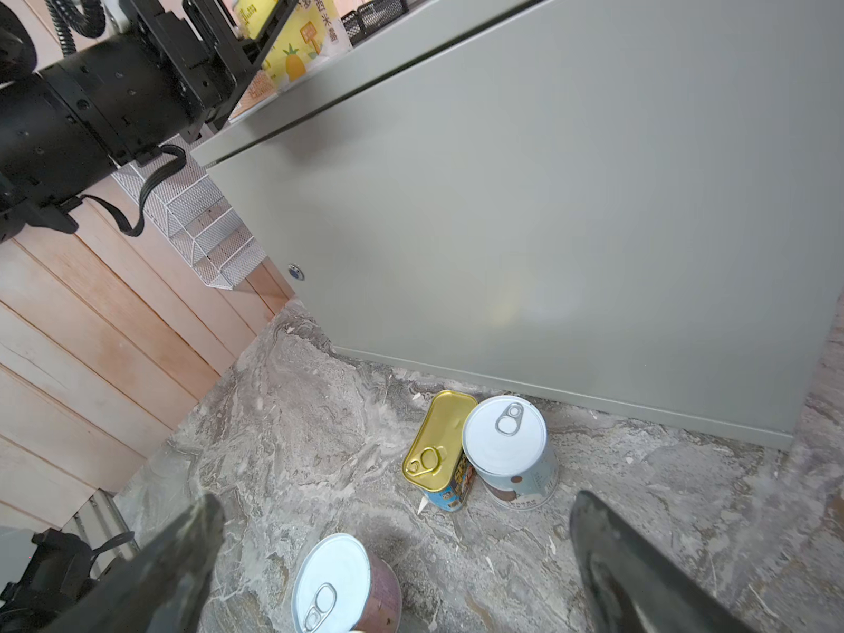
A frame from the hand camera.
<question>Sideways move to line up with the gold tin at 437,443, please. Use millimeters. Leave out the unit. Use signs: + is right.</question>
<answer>48</answer>
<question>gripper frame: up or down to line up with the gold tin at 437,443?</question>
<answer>down</answer>
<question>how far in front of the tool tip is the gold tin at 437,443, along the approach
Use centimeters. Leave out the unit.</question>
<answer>19.9</answer>
